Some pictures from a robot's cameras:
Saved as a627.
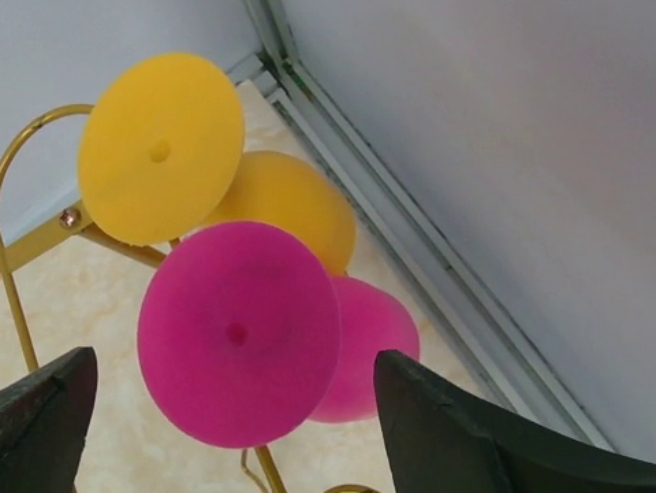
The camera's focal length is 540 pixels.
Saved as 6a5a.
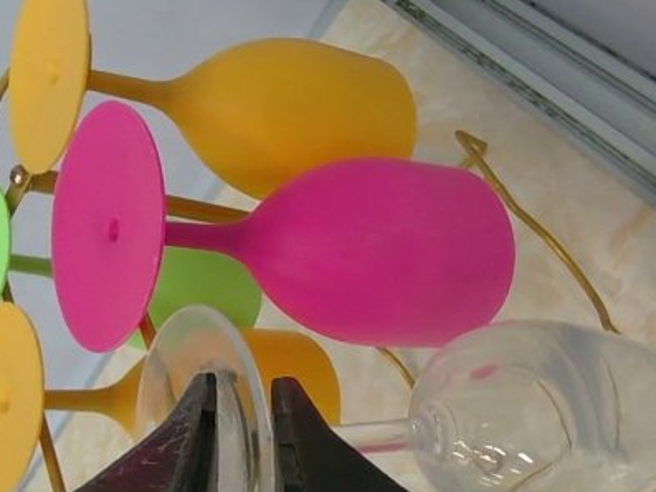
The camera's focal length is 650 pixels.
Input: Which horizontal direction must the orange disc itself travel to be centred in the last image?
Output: Right.
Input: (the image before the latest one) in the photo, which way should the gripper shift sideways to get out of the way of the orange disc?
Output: Right.
